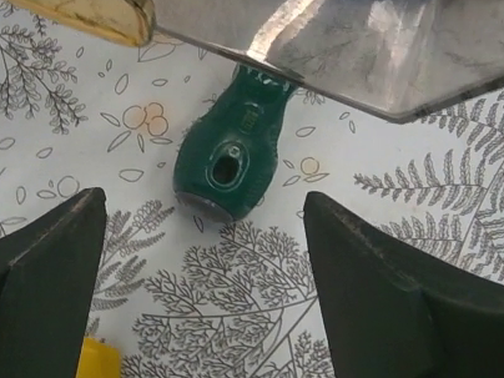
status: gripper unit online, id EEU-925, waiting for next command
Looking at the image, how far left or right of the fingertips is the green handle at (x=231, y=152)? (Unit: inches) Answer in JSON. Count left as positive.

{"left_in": -0.3}

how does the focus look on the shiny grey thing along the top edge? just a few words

a bit soft and blurry

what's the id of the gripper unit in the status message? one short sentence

the gripper unit's id is EEU-925.

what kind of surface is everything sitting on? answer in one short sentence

it's a pale surface printed with leaves, fern-like sprigs and little round berries.

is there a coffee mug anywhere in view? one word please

no

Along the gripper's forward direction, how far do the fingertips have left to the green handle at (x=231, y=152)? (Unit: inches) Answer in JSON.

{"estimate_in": 0.7}

